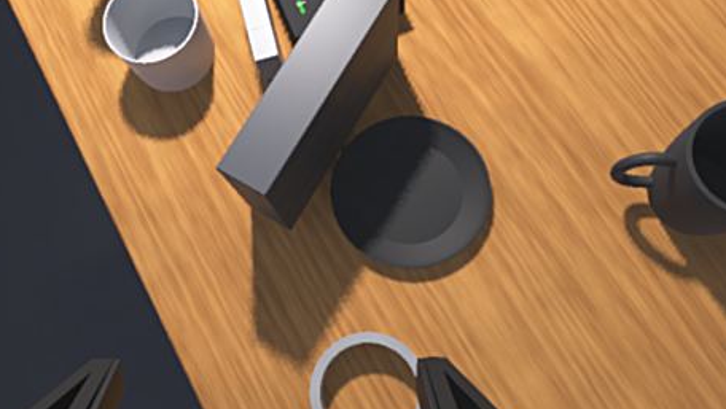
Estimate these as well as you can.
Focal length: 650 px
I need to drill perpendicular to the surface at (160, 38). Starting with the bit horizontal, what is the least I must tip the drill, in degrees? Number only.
90
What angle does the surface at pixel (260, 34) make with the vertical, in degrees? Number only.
90
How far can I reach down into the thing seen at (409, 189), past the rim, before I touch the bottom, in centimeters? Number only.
0.9
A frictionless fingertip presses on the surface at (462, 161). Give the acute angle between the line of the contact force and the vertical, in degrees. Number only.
20
